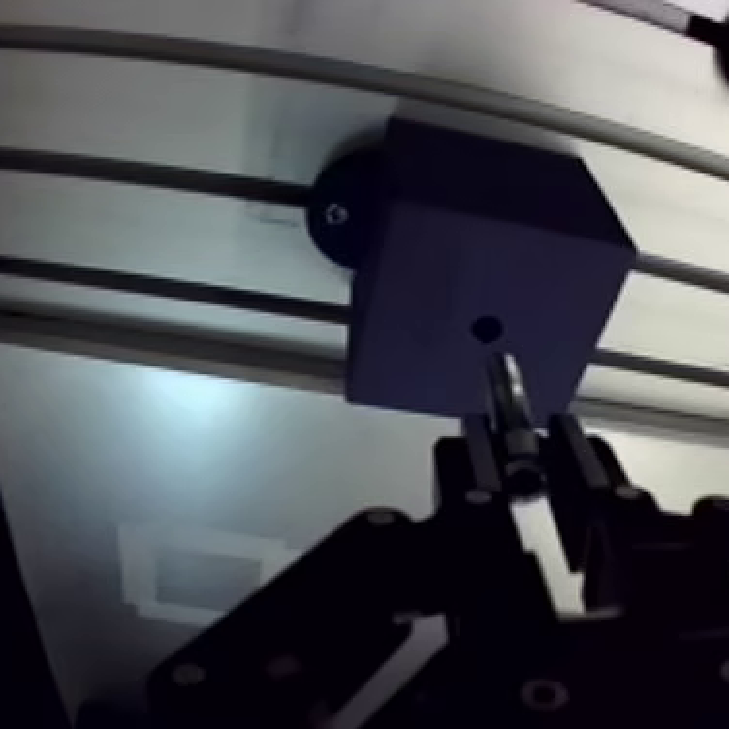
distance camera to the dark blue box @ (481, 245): 21 cm
